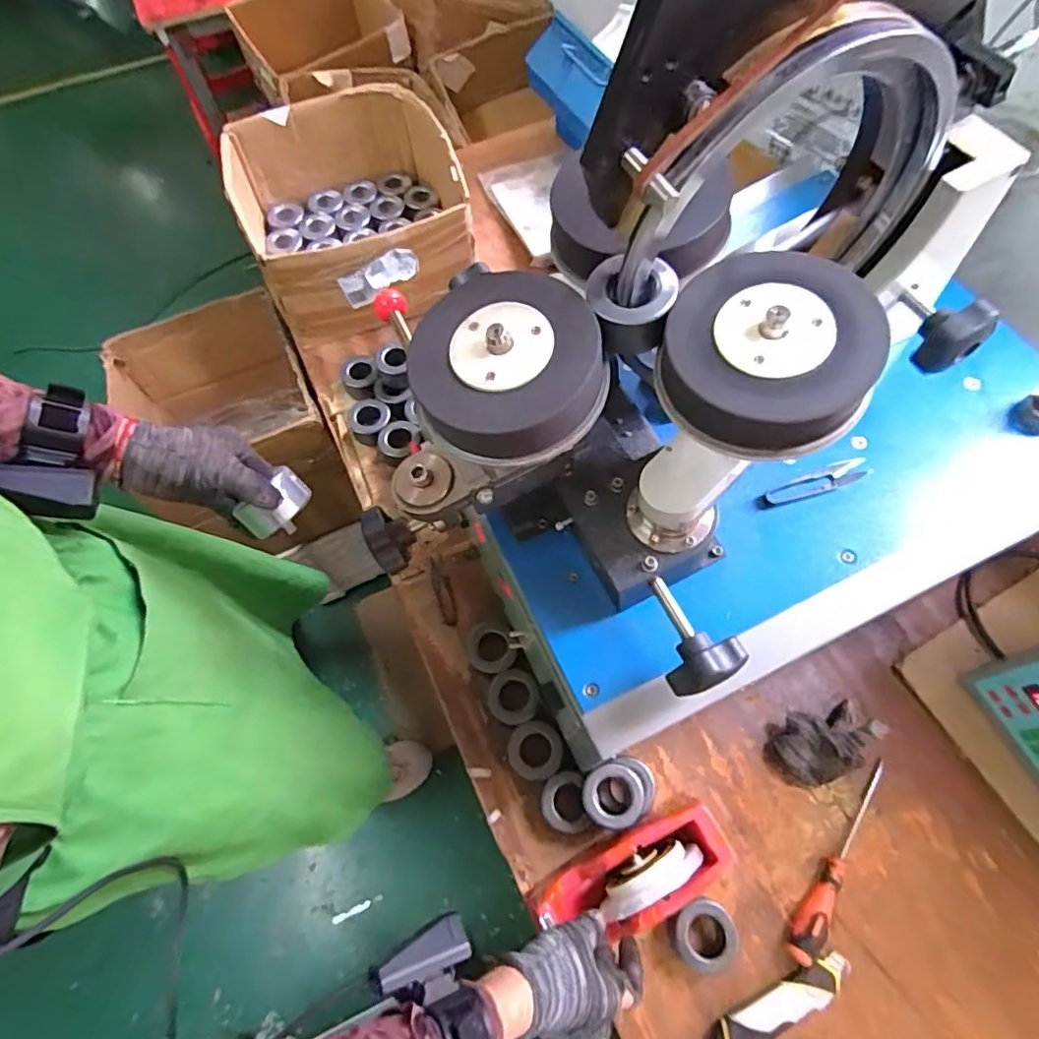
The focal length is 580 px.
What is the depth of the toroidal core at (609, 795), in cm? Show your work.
Endpoints: (613, 759), (613, 831)
Actual size ~ 7.5 cm
Size in pixels = 831 - 759 = 72 px
Depth = focal length * actual size / size in pixels = 580 * 7.5 / 72 = 60.4 cm
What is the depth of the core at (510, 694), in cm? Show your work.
Endpoints: (513, 668), (513, 727)
Actual size ~ 6.9 cm
Size in pixels = 727 - 668 = 59 px
Depth = focal length * actual size / size in pixels = 580 * 6.9 / 59 = 67.8 cm
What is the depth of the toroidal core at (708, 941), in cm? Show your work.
Endpoints: (704, 898), (704, 973)
Actual size ~ 7.4 cm
Size in pixels = 973 - 898 = 75 px
Depth = focal length * actual size / size in pixels = 580 * 7.4 / 75 = 57.2 cm
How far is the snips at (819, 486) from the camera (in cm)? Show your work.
Endpoints: (760, 504), (864, 466)
Actual size ~ 10.6 cm
Size in pixels = sqrt((864 - 760)**2 + (504 - 466)**2) = 111 px
Depth = focal length * actual size / size in pixels = 580 * 10.6 / 111 = 55.4 cm
